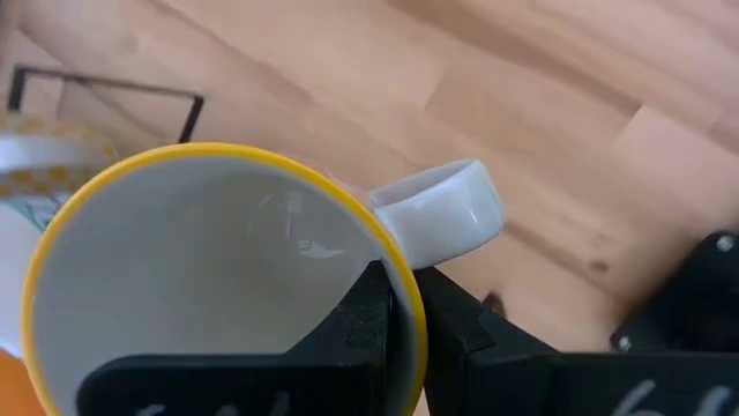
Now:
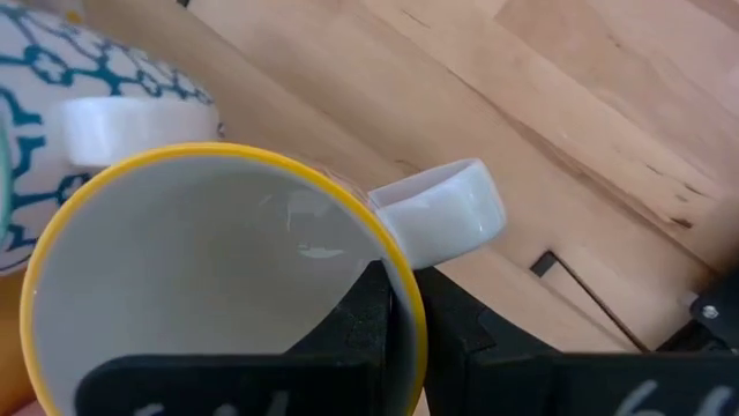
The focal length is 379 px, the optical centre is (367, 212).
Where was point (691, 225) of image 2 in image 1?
[607, 268]
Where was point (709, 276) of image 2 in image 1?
[627, 309]
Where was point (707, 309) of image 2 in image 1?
[622, 341]
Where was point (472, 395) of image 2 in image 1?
on the gripper
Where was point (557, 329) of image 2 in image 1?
hidden
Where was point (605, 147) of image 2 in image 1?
[526, 205]
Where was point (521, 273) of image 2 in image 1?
hidden
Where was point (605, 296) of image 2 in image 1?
[543, 329]
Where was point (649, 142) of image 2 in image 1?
[562, 200]
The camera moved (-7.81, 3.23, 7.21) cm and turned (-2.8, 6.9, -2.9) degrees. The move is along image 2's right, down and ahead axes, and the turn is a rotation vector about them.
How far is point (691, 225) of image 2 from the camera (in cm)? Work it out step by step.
Match in image 1: (607, 268)
Lens distortion: small
With the camera's turn undone = (607, 268) rotated by (2.8, -6.9, 2.9) degrees = (544, 256)
Shift in x = 544 − 691 = -147 px
Pixels from centre = 544 − 367 = 177 px
Depth = (focal length × move right − pixels from centre × move ahead) ÷ shift = (379 × (-7.81) − 177 × 7.21) ÷ (-147) = (-2959.99 − 1276.17) ÷ (-147) = -4236.16 ÷ (-147) = 28.8 cm
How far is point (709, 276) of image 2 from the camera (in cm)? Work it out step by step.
Match in image 1: (627, 309)
Lens distortion: small
With the camera's turn undone = (627, 309) rotated by (2.8, -6.9, 2.9) degrees = (558, 294)
Shift in x = 558 − 709 = -151 px
Pixels from centre = 558 − 367 = 191 px
Depth = (focal length × move right − pixels from centre × move ahead) ÷ shift = (379 × (-7.81) − 191 × 7.21) ÷ (-151) = (-2959.99 − 1377.11) ÷ (-151) = -4337.1 ÷ (-151) = 28.7 cm
